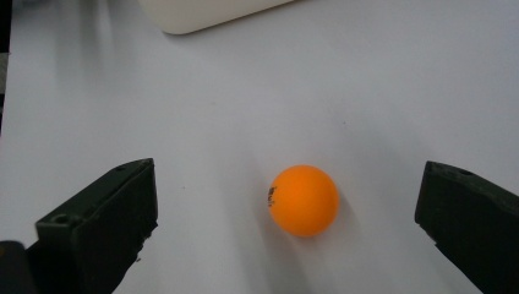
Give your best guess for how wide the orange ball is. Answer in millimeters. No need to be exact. 37 mm
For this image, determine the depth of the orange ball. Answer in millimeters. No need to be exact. 137 mm
